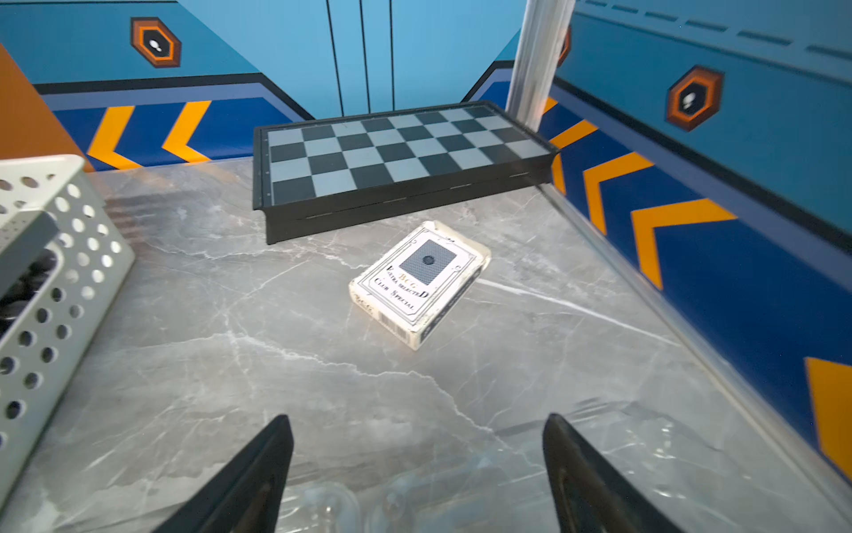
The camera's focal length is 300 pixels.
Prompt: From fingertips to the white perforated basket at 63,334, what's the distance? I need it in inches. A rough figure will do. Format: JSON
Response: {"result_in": 9}

